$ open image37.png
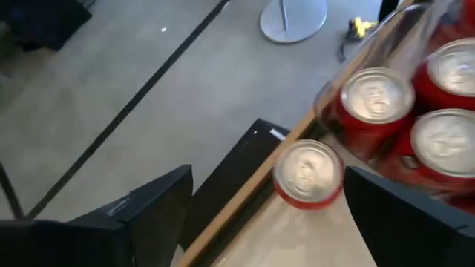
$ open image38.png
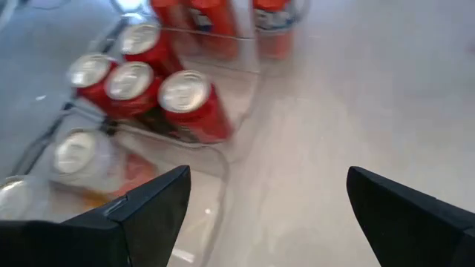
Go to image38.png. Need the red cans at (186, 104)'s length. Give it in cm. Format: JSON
{"result_cm": 8.9}
